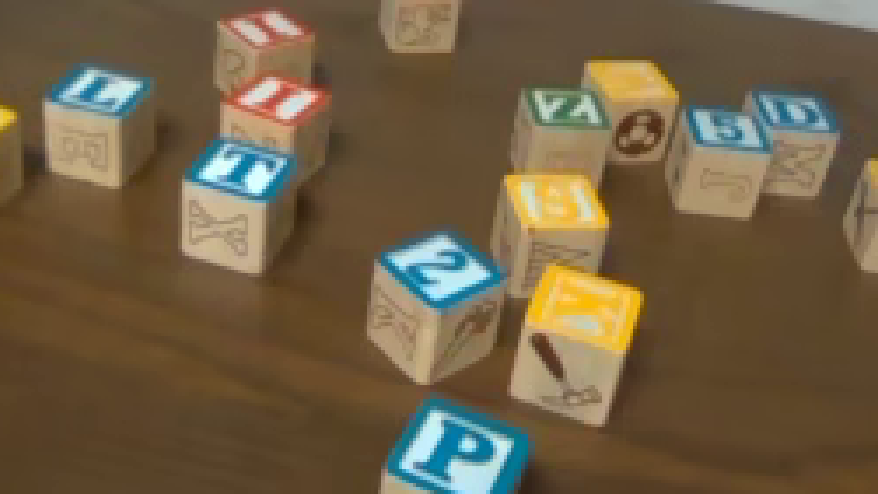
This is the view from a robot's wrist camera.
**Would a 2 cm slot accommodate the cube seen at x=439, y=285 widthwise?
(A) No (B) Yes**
A

